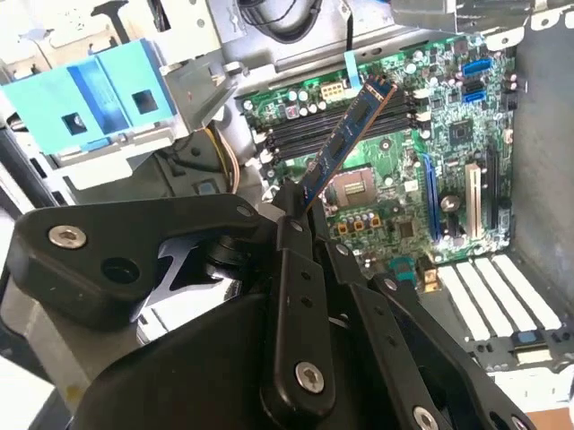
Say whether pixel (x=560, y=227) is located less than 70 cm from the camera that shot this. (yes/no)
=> Yes.
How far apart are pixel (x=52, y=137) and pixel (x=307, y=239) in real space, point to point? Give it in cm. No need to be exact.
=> 16 cm.
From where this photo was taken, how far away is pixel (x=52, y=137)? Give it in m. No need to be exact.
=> 0.19 m.
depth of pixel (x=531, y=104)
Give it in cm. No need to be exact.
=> 30 cm.
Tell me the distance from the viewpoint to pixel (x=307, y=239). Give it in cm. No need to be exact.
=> 12 cm.
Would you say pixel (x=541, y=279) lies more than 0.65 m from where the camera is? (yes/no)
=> No.
